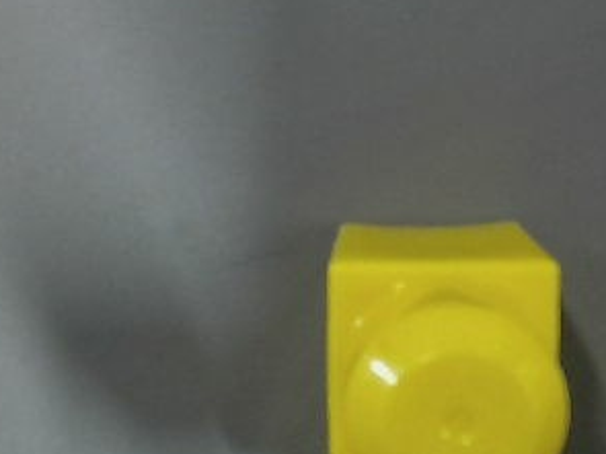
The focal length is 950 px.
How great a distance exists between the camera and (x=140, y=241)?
16.9 cm

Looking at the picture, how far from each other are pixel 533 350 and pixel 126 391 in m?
0.083

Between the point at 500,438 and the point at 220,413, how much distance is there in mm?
69

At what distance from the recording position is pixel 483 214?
16.6cm

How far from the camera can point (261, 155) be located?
0.543 feet

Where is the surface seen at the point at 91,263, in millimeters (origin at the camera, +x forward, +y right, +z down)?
(170, -37, 6)

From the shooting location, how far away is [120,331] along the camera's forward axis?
0.564 ft

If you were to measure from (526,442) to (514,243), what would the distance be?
0.109ft

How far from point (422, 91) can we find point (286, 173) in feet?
0.090

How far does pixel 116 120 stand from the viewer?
6.52 inches

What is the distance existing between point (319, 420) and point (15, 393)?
5.5 centimetres

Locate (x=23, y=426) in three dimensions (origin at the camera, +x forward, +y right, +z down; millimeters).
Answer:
(176, -50, 36)

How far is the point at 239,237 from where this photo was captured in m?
0.168

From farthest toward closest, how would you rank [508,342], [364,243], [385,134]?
[385,134]
[364,243]
[508,342]

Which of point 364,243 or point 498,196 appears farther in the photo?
point 498,196

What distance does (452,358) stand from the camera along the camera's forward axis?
116mm

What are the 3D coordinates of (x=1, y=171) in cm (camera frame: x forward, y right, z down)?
(16.9, -5.2, -1.0)

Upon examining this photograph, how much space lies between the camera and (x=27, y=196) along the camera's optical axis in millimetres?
169

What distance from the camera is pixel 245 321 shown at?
17.0cm

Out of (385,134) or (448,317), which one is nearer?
(448,317)

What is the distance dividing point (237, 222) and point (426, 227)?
0.033 m

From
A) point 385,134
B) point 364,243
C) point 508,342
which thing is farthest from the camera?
point 385,134
